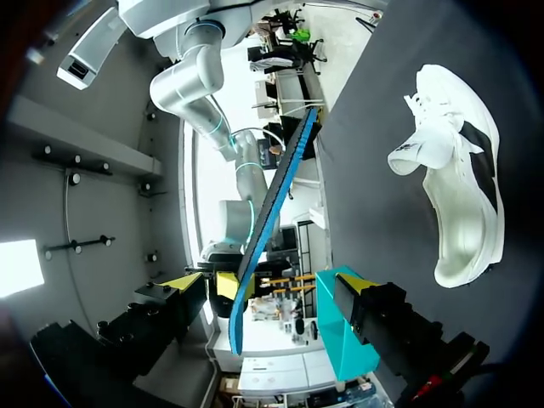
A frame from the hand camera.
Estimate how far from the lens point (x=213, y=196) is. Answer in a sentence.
In camera coordinates, point (x=213, y=196) has a depth of 322.2cm.
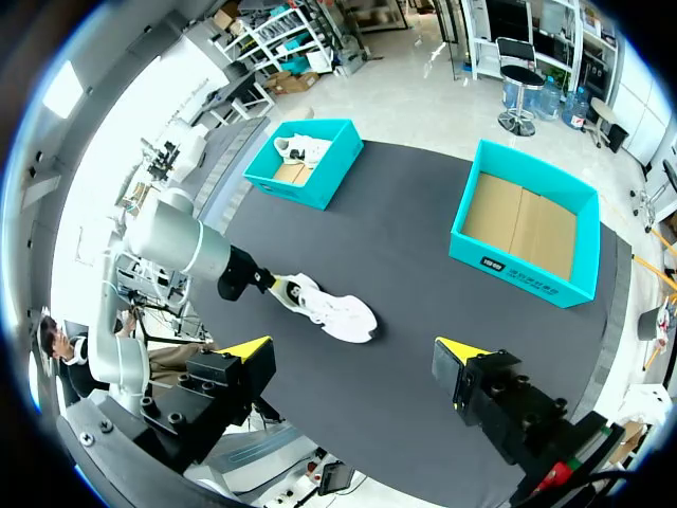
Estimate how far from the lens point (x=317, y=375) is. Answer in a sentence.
In camera coordinates, point (x=317, y=375) has a depth of 56.2cm.
